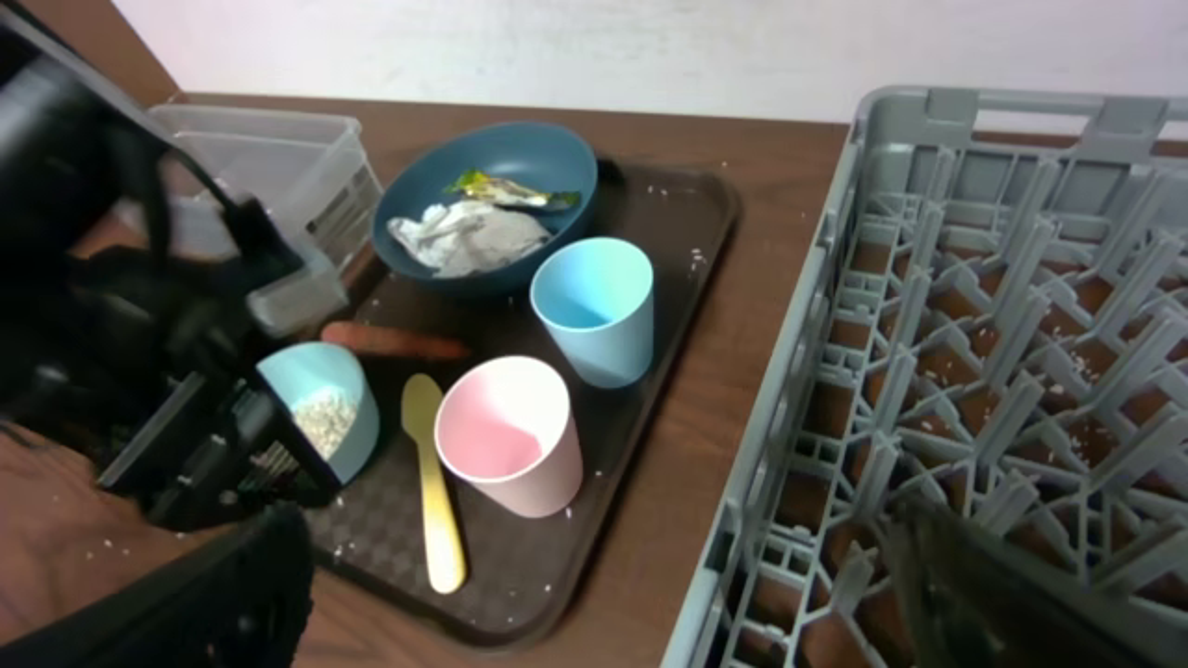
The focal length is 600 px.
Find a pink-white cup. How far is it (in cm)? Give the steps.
Location: (505, 429)
Edge pixels: (491, 361), (521, 514)
Size in the image = √((521 - 491)² + (514 - 361)²) = 156 px
True size ≈ 9.0 cm
Distance = focal length × true size / size in the image = 600 × 9.0 / 156 = 34.6 cm
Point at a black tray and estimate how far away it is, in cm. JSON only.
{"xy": [661, 206], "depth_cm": 52.5}
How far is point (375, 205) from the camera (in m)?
0.583
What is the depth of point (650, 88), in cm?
59.7
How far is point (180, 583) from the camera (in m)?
0.068
